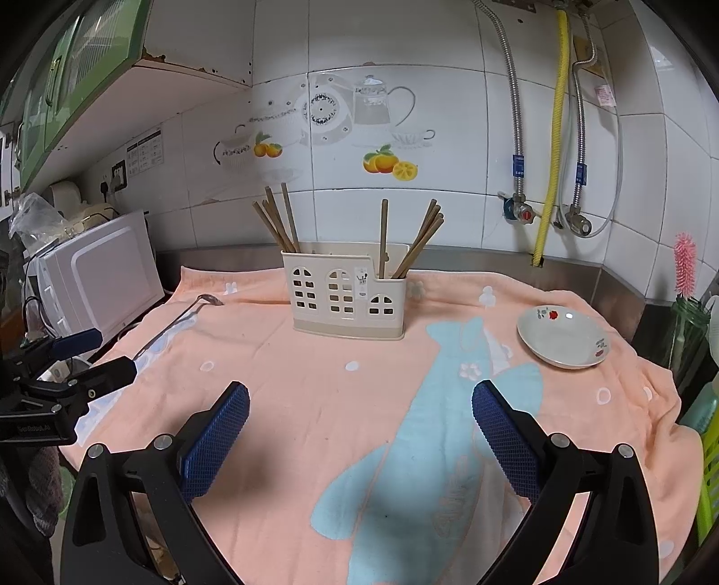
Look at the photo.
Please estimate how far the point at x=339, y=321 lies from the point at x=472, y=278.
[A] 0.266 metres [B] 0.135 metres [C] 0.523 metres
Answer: [A] 0.266 metres
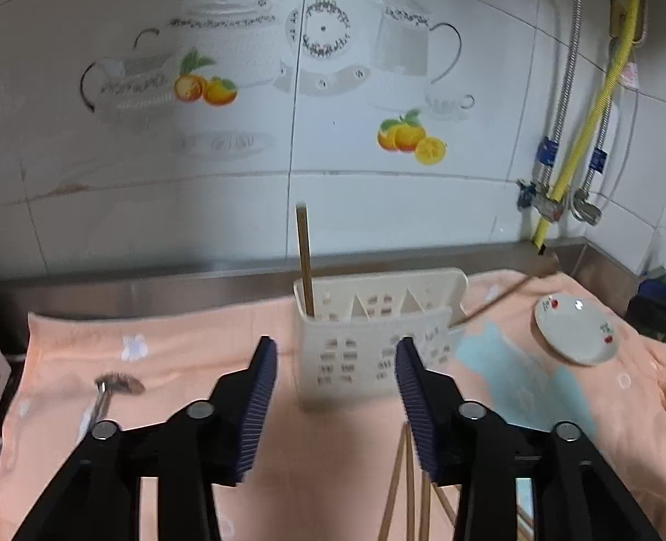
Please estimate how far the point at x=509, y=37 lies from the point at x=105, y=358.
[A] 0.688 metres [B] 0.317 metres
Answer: [A] 0.688 metres
